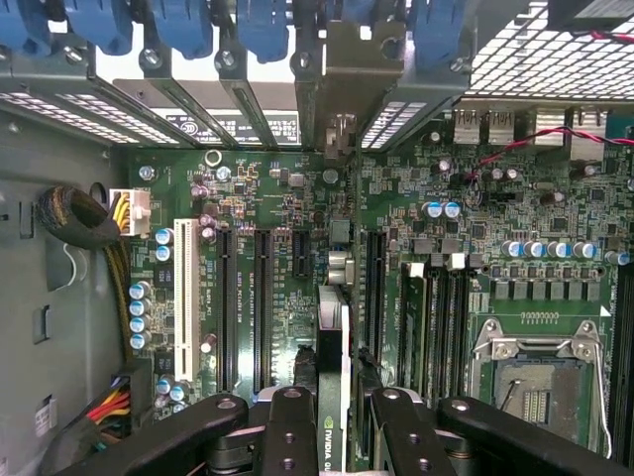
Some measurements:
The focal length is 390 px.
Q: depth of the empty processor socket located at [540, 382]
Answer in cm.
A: 22.0
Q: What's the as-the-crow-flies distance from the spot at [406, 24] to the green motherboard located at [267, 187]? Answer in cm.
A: 13.0
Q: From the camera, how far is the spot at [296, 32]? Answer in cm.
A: 9.9
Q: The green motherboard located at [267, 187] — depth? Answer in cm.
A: 21.3
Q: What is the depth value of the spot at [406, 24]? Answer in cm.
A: 9.5
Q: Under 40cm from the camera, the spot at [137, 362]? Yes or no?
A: Yes
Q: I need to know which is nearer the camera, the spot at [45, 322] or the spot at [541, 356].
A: spot at [45, 322]
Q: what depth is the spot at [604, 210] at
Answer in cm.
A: 21.6
